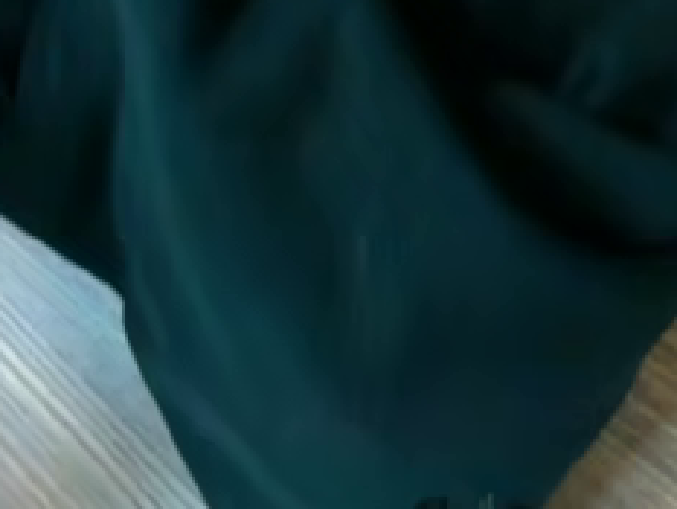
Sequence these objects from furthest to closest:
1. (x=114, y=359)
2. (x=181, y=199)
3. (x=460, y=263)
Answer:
(x=114, y=359) → (x=181, y=199) → (x=460, y=263)

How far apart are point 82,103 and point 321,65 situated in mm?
101

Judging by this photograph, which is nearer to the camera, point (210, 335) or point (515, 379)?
point (515, 379)

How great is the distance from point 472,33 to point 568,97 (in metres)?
0.024

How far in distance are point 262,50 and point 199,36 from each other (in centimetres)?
1.4

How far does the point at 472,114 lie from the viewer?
182 millimetres

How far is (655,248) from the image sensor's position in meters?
0.172

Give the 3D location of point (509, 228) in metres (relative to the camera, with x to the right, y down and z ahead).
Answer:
(0.032, -0.005, 0.172)

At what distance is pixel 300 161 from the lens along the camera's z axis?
0.639 feet

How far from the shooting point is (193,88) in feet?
0.657

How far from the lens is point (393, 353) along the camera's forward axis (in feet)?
0.609

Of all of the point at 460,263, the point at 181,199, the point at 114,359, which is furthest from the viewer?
the point at 114,359

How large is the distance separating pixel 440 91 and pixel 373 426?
0.221 ft

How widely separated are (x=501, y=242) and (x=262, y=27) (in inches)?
2.66

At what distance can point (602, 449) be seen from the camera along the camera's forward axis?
204mm

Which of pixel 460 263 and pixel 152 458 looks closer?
pixel 460 263

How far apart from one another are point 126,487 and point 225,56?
16.6cm

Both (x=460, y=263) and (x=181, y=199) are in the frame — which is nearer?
(x=460, y=263)

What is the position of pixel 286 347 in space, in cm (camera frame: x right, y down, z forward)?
(-1.0, 1.9, 19.8)

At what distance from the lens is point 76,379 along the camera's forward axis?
315 millimetres

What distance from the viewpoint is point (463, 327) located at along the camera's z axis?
0.589 ft

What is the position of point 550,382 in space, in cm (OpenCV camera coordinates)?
(4.1, 2.5, 17.9)

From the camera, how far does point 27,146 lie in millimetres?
280
